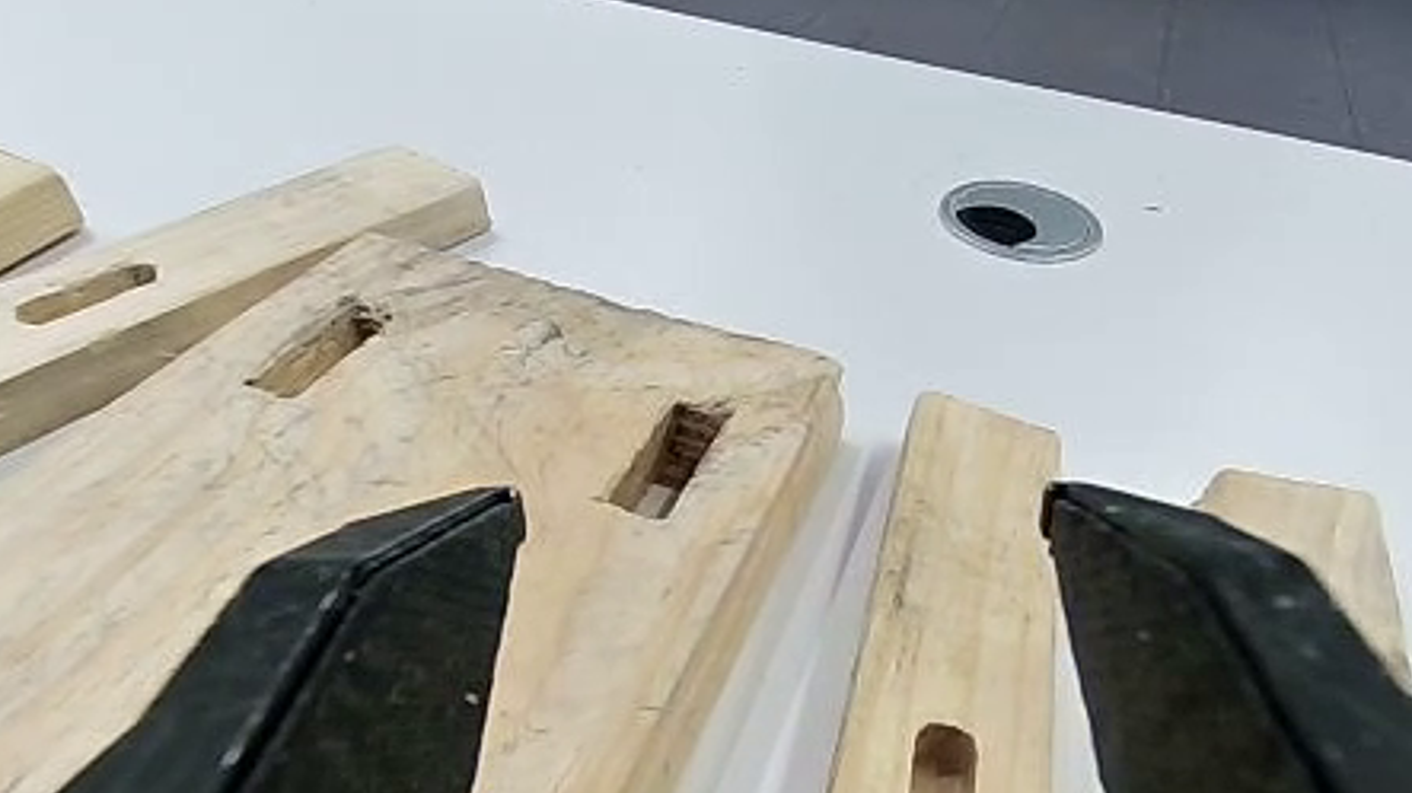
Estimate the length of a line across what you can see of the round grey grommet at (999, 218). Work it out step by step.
Physical span ~ 5.8 cm
Edge pixels: (940, 210), (1101, 233)
Span in the image = sqrt((1101 - 940)**2 + (233 - 210)**2) = 163 px
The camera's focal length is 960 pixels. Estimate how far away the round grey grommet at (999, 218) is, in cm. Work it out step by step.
Depth = focal length * physical span / span in the image = 960 * 5.8 / 163 = 34.2 cm
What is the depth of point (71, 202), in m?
0.289
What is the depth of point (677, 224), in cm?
32.8
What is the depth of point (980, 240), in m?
0.336
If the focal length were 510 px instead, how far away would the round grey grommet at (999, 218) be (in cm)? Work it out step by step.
Depth = focal length * physical span / span in the image = 510 * 5.8 / 163 = 18.1 cm
